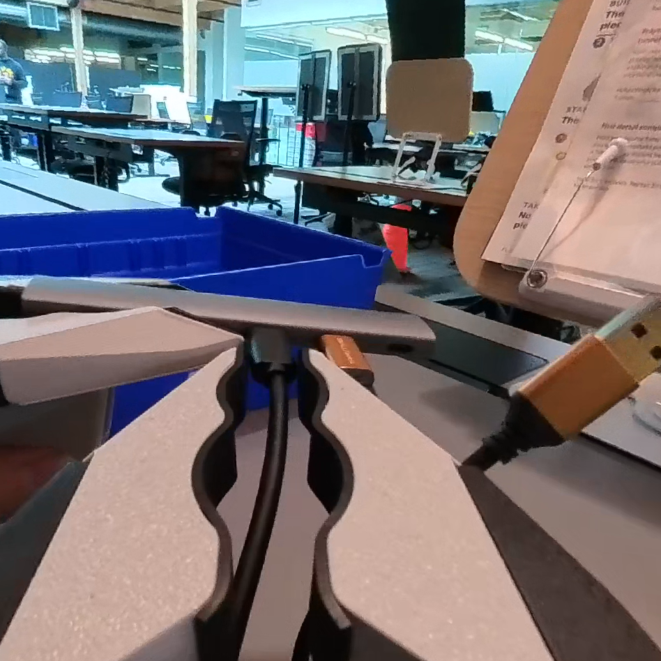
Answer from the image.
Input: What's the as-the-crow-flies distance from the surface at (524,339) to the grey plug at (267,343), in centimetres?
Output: approx 48.1cm
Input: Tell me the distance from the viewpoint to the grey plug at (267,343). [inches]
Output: 6.1in.
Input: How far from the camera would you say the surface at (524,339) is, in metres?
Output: About 0.589m from the camera.
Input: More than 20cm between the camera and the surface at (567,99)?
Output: Yep
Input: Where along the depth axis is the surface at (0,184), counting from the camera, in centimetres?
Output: 115.6cm.
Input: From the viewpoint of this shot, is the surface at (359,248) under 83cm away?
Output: Yep
